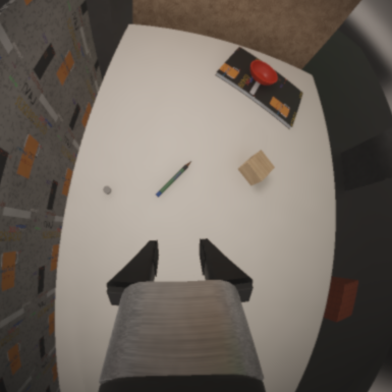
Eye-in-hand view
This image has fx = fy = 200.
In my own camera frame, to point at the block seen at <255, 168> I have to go up.
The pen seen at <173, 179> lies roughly twenty-two centimetres from the fingertips.
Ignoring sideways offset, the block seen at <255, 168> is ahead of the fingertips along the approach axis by twenty-two centimetres.
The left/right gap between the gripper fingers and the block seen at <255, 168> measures sixteen centimetres to the right.
